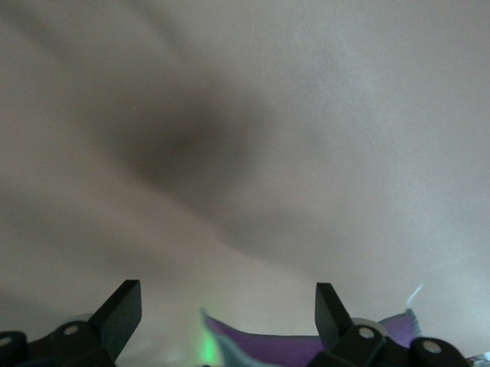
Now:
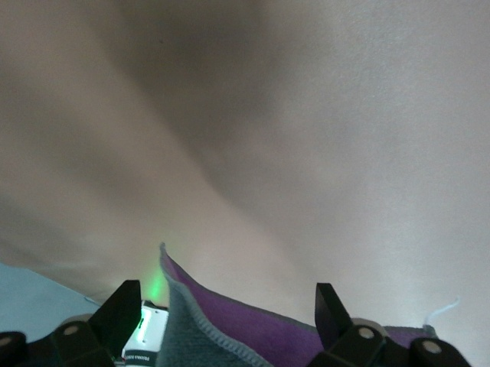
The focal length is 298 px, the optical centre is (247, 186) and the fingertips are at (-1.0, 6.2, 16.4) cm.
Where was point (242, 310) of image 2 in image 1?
[280, 341]
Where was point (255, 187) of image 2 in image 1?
[262, 235]
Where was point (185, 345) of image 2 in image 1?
out of view
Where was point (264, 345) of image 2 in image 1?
[301, 364]
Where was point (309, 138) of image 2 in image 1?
[289, 185]
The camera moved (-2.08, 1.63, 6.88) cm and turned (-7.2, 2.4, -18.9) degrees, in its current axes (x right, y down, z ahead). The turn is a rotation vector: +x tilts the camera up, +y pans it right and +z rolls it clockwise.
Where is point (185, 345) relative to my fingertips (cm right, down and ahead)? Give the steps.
Match in image 1: out of view, so can't triangulate
Depth by eye ≈ 14.9 cm
Right of the camera ≈ -3.1 cm
Down from the camera ≈ 8.1 cm
From the fingertips = (right, down, depth) − fingertips = (-3.1, 8.1, 14.9) − (-1.0, 6.2, 16.4) = (-2.1, 1.9, -1.5) cm
Would the fingertips close on that exact spot? maybe
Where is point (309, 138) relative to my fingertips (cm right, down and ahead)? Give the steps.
Match in image 1: (289, 185)
Lens distortion: small
With the camera's turn undone = (289, 185) rotated by (7.2, -2.4, 18.9) degrees = (281, 160)
Parallax in x = 281 − 309 = -28 px
Pixels from centre = 281 − 247 = 34 px
Depth = (focal length × move right − pixels from centre × move ahead) / parallax = (298 × (-2.08) − 34 × 6.88) / (-28) = (-619.84 − 233.92) / (-28) = -853.76 / (-28) = 30.5 cm
Right of the camera = (x − centre x) × depth / focal length = (309 − 247) × 30.5 / 298 = 6.3 cm
Down from the camera = (y − centre y) × depth / focal length = (138 − 186) × 30.5 / 298 = -4.9 cm
From the fingertips = (right, down, depth) − fingertips = (6.3, -4.9, 30.5) − (-1.0, 6.2, 16.4) = (7.3, -11.1, 14.1) cm
Would the fingertips close on that exact spot? no
